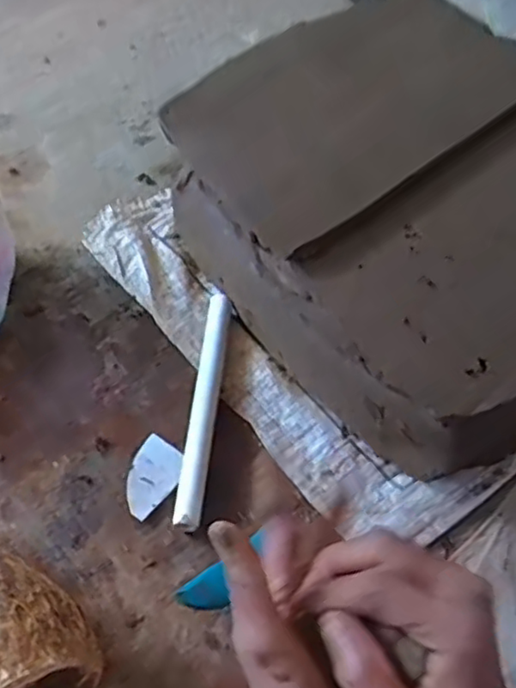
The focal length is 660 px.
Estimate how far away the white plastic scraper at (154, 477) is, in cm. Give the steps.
Edge pixels: (174, 446), (129, 512)
Real size ≈ 8.1 cm
Size in the image = √((174 - 129)² + (512 - 446)²) = 80 px
Depth = focal length · real size / size in the image = 660 · 8.1 / 80 = 66.8 cm
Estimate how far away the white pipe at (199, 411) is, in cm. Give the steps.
Edge pixels: (224, 295), (184, 531)
Real size ≈ 25.3 cm
Size in the image = √((224 - 184)² + (531 - 295)²) = 239 px
Depth = focal length · real size / size in the image = 660 · 25.3 / 239 = 69.9 cm
